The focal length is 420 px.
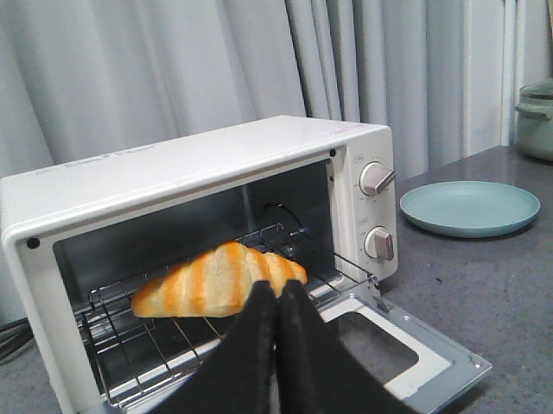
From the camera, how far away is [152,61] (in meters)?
0.598

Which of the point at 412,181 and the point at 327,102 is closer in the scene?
the point at 327,102

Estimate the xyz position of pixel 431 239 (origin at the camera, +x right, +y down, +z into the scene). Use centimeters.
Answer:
(22.1, 7.1, 61.3)

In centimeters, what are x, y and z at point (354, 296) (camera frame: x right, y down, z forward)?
(8.0, 11.0, 44.0)

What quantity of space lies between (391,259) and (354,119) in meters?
0.381

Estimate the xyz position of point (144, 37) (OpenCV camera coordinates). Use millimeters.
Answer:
(-180, -208, 585)

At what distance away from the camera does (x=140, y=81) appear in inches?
23.21

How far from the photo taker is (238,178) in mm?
357

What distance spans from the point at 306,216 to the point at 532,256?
0.948ft

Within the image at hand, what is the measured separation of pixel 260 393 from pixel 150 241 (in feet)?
1.494

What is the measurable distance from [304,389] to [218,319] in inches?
13.25

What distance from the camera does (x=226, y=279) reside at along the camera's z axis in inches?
14.27

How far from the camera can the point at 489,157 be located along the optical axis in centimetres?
91.4

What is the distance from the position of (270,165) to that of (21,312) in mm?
450

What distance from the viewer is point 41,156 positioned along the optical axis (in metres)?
0.539

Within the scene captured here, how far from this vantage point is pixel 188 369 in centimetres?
35.4

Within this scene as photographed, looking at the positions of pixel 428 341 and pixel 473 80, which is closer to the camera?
pixel 428 341

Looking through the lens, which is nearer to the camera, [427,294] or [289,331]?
[289,331]

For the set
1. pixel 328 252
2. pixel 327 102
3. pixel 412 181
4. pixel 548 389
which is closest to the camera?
pixel 548 389

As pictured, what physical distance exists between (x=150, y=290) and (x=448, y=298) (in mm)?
320

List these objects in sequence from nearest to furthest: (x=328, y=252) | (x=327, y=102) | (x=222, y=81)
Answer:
(x=328, y=252)
(x=222, y=81)
(x=327, y=102)

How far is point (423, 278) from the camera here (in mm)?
525

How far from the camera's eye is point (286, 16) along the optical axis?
674mm
